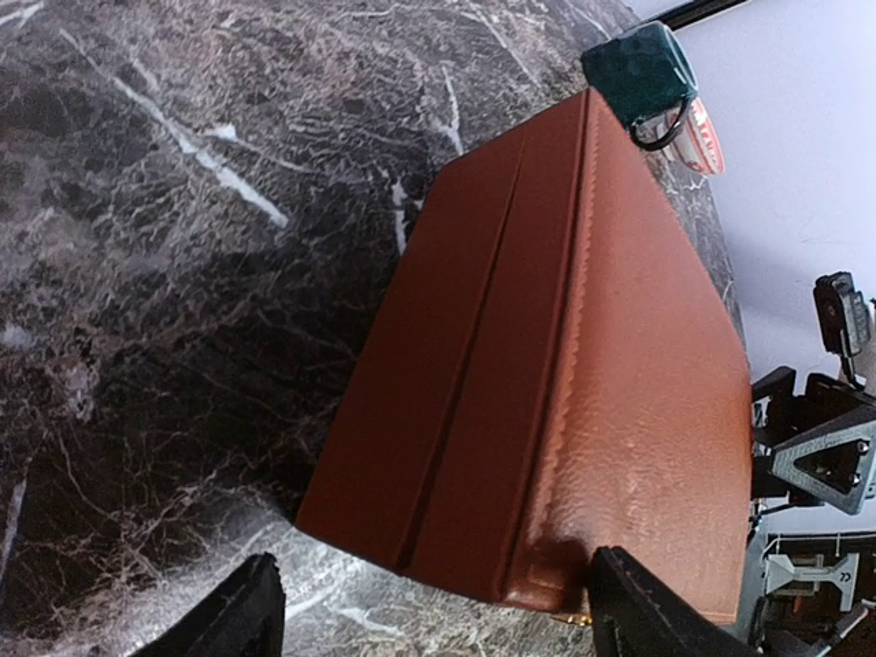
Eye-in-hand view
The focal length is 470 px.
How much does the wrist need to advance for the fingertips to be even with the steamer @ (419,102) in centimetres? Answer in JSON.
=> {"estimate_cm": null}
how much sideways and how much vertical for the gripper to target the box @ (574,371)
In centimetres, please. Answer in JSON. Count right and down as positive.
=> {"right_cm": 3.1, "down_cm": -3.7}
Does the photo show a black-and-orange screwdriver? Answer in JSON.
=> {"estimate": false}
